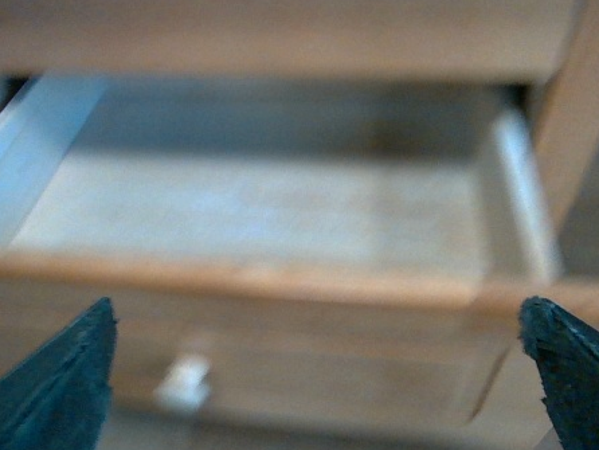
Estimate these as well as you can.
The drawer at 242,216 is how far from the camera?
Roughly 0.394 metres.

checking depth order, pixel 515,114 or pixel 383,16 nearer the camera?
That would be pixel 383,16.

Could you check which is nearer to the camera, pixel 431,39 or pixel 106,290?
Pixel 106,290 sits closer.

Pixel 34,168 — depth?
Approximately 0.396 metres.

